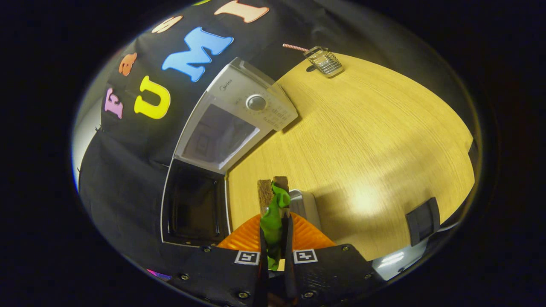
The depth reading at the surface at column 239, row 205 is 406 millimeters.
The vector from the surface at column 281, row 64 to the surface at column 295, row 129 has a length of 475 millimeters.
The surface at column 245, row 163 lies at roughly 463 millimeters from the camera.
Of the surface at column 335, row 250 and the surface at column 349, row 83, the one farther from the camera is the surface at column 349, row 83.
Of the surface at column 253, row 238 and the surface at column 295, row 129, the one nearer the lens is the surface at column 253, row 238.
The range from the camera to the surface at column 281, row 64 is 530 millimeters.
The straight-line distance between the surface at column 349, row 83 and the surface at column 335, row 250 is 393 millimeters.
